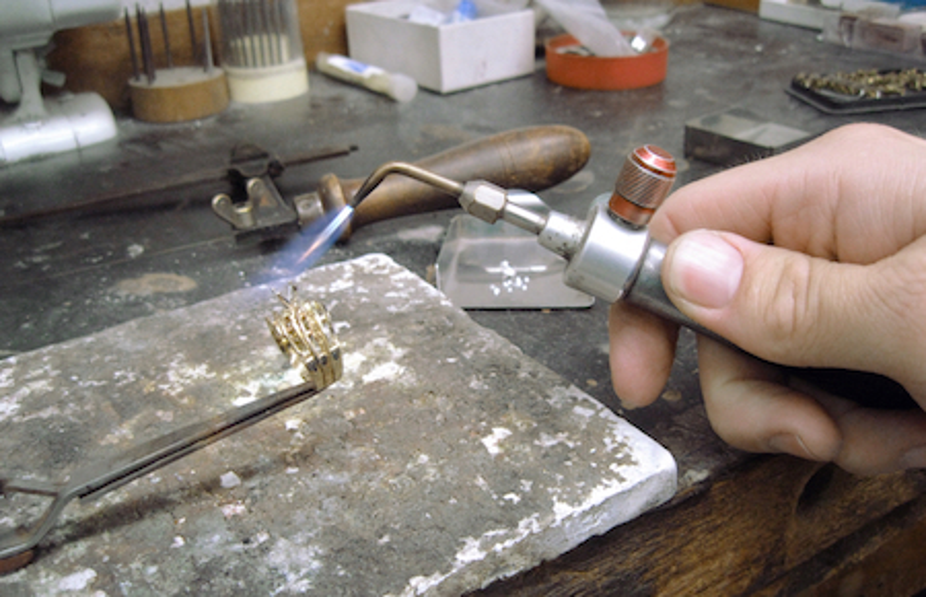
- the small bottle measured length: 5.8 cm
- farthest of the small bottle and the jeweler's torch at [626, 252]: The small bottle
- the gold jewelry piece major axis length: 2.7 cm
